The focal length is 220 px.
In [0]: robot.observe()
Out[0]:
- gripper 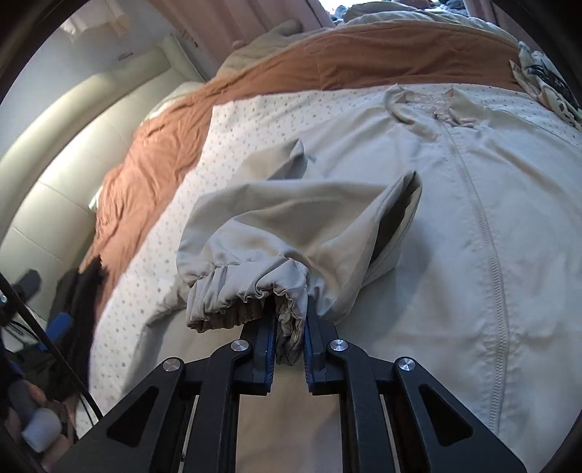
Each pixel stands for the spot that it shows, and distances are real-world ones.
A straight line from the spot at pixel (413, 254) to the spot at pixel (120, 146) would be 111.4 cm long.
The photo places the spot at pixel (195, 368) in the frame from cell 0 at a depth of 6.2 cm.
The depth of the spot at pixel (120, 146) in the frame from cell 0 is 73.0 cm.
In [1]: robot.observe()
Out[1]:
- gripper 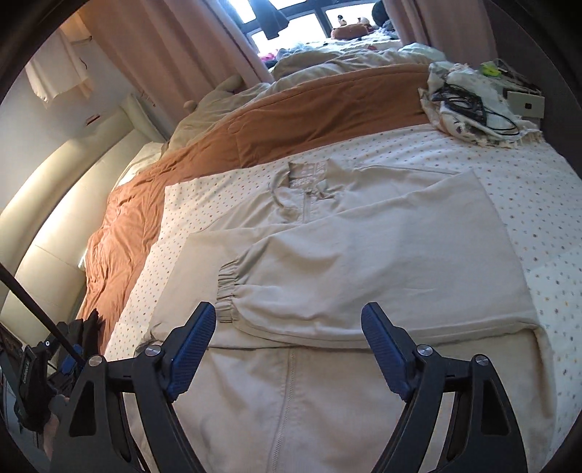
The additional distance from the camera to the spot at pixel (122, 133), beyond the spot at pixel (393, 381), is 99.0 cm.
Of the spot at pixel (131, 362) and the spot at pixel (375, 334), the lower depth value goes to the spot at pixel (131, 362).
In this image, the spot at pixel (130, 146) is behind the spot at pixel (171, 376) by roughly 103.0 cm.
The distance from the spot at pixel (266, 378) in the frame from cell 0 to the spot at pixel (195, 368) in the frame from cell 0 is 2.4 cm.
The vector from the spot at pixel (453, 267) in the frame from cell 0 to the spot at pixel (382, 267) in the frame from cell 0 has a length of 7.8 cm.
